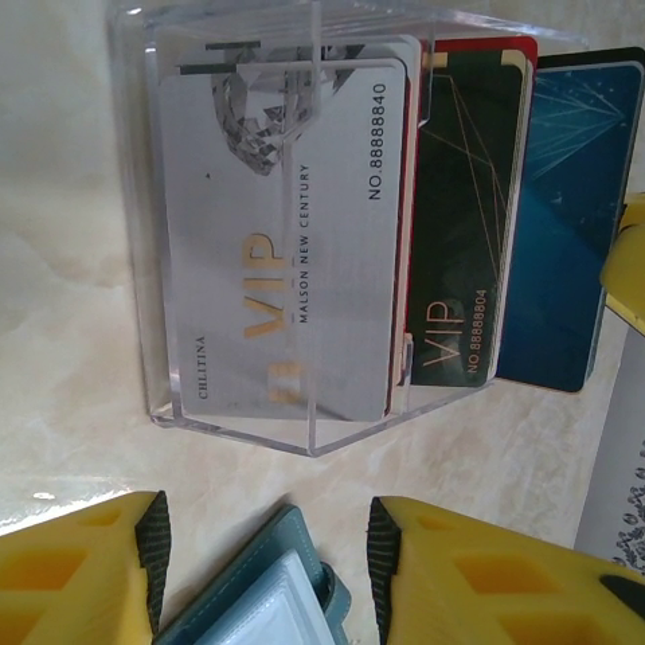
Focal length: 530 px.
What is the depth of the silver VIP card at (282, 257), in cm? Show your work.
Real span ≈ 8.8 cm
Endpoints: (282, 63), (282, 417)
Apparent span = 417 − 63 = 354 px
Depth = focal length × real span / apparent span = 530 × 8.8 / 354 = 13.2 cm
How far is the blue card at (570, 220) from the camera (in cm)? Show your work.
Real span ≈ 9.8 cm
Endpoints: (548, 387), (594, 52)
Apparent span = √((594 − 548)² + (387 − 52)²) = 338 px
Depth = focal length × real span / apparent span = 530 × 9.8 / 338 = 15.4 cm
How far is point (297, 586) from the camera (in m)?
0.20
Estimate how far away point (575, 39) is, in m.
0.31
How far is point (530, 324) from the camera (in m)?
0.16
